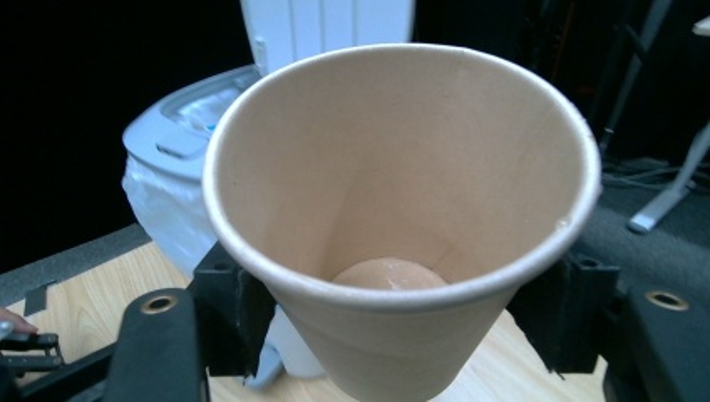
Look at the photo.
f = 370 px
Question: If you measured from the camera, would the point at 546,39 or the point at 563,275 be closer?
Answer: The point at 563,275

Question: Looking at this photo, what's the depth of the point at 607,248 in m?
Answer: Around 1.385 m

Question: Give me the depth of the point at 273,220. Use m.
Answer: Around 0.092 m

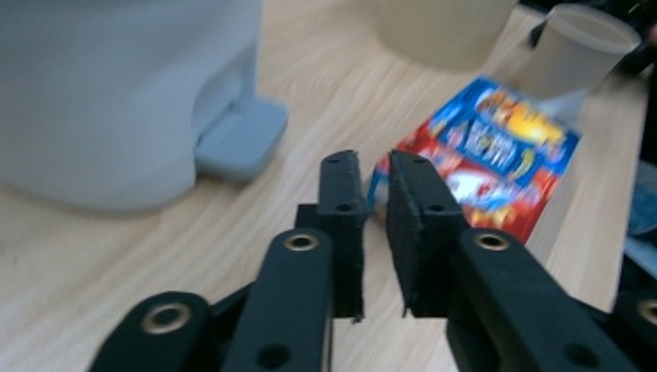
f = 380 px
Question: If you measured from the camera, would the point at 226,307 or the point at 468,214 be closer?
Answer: The point at 226,307

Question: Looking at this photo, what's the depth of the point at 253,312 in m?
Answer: Around 0.060 m

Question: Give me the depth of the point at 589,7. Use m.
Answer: Around 0.416 m

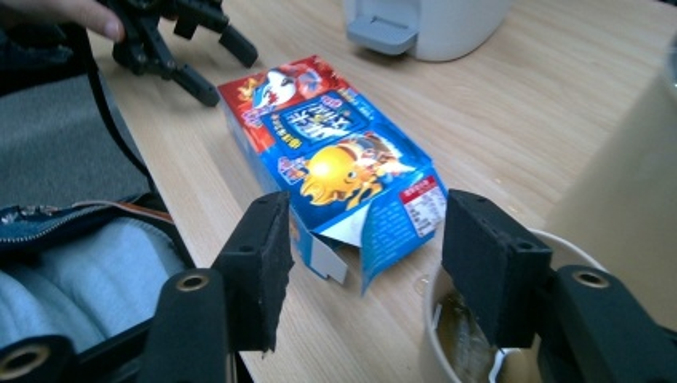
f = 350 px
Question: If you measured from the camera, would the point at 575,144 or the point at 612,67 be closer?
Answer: The point at 575,144

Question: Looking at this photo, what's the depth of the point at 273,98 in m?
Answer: Around 0.260 m

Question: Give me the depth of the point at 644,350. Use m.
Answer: Around 0.051 m

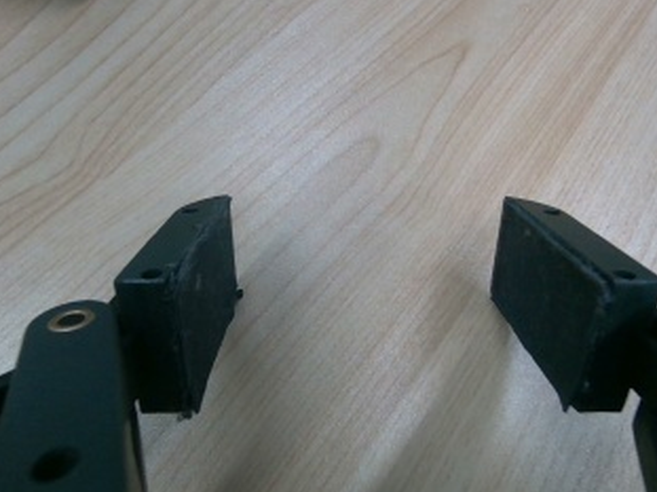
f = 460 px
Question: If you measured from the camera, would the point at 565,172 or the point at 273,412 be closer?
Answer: The point at 273,412

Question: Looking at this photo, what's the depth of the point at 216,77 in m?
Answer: Around 0.136 m

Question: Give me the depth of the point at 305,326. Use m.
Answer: Around 0.104 m

